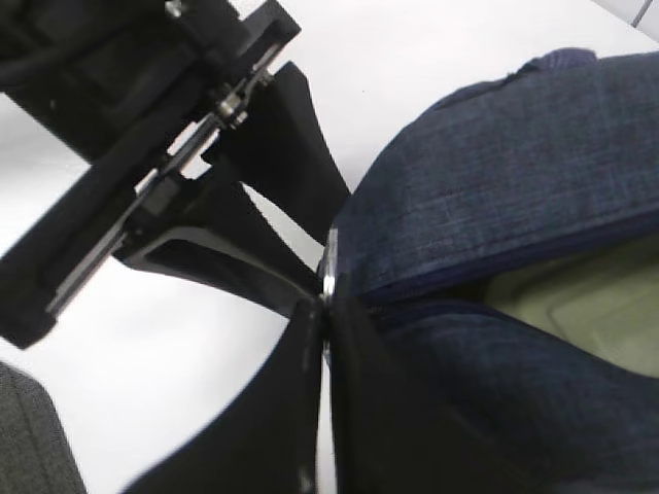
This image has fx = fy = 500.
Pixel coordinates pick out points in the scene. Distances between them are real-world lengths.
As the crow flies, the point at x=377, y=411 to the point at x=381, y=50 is 445 mm.
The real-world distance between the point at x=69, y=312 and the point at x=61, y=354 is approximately 27 mm.
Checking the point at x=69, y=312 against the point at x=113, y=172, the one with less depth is the point at x=113, y=172.
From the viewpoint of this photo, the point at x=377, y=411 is 74 mm away.
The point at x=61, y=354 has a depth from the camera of 297 mm.
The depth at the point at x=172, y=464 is 62 mm.
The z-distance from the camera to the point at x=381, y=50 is 473 mm.
